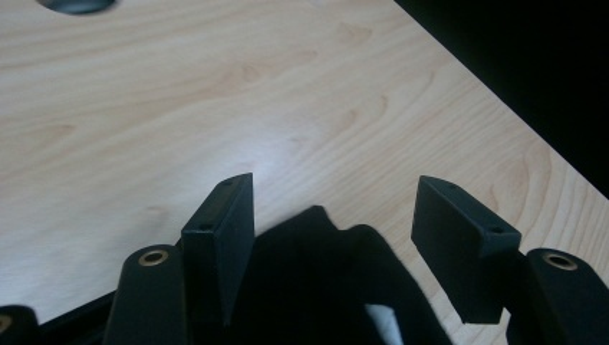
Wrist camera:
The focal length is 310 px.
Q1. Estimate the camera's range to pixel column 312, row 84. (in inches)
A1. 8.6

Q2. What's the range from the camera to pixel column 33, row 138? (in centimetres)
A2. 14.9

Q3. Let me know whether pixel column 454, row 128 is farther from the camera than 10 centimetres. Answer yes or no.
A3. Yes

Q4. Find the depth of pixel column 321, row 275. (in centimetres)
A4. 14.7

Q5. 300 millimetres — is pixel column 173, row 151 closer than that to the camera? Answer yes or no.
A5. Yes

